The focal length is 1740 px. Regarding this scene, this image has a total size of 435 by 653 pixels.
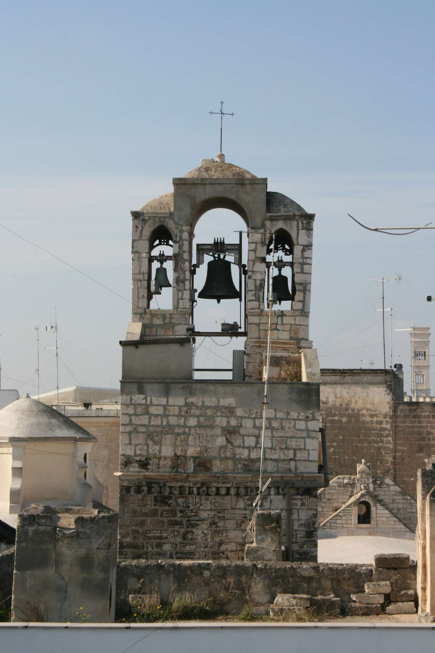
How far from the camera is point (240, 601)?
16984 millimetres

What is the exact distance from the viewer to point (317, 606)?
16812mm

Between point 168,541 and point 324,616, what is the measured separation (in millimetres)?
6709

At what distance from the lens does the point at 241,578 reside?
17.1m

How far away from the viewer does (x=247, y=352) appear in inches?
999

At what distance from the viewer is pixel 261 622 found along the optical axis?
15469 mm

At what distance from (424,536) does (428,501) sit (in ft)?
1.57

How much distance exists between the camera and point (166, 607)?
16.8 metres

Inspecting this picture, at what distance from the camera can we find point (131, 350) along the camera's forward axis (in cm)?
2403

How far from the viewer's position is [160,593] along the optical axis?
1706 centimetres

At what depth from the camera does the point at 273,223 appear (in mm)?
25531

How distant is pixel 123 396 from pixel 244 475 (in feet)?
6.61

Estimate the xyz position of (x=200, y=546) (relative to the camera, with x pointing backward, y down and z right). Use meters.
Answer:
(-23.03, 2.91, -0.22)

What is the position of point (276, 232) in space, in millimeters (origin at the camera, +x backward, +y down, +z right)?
(-25734, -1388, 877)

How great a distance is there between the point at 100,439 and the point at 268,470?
31.3m

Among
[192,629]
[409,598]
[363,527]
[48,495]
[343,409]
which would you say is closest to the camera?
[192,629]

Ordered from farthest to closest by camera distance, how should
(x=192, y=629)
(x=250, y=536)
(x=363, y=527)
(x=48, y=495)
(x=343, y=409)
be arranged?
(x=343, y=409) → (x=363, y=527) → (x=48, y=495) → (x=250, y=536) → (x=192, y=629)

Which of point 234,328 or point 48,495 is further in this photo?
point 48,495

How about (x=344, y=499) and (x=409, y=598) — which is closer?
(x=409, y=598)

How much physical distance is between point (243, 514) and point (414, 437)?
121 feet

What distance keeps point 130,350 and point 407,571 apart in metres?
7.27

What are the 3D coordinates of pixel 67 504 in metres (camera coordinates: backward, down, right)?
(-35.91, 3.67, -3.09)

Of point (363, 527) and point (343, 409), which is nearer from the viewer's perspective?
point (363, 527)
